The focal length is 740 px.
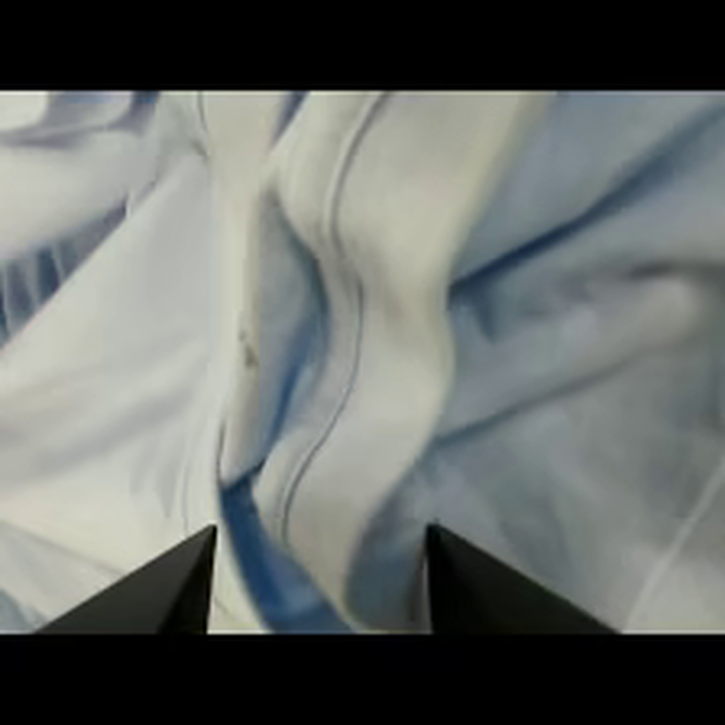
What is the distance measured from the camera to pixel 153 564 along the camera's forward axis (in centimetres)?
16.5

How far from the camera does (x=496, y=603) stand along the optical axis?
0.146m

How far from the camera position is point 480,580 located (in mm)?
156
